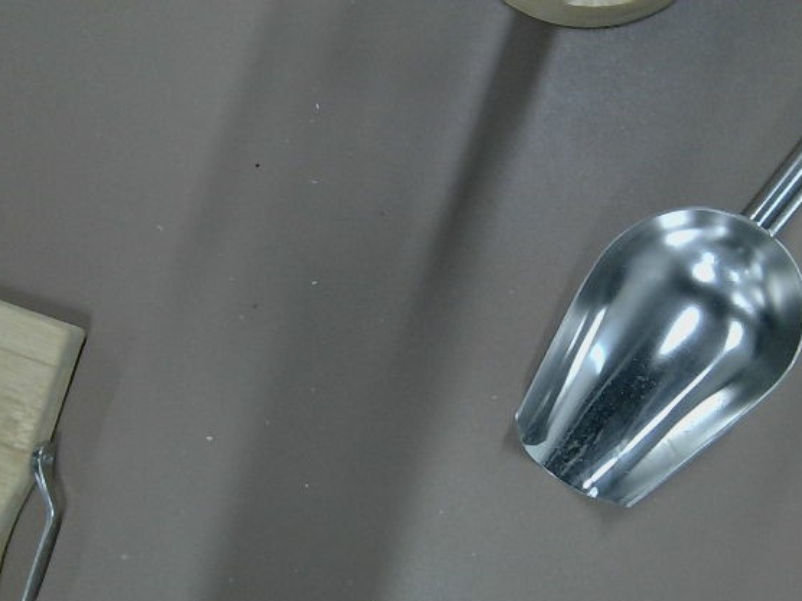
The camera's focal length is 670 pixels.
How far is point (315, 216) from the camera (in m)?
0.338
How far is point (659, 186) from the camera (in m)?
0.332
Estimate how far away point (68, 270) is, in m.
0.342
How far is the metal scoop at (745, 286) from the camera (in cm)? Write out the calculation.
Real size ≈ 7.9 cm
Edge pixels: (680, 209), (799, 350)
Size in pixels = √((799 − 680)² + (350 − 209)²) = 185 px
Depth = focal length × real size / size in pixels = 670 × 7.9 / 185 = 28.6 cm
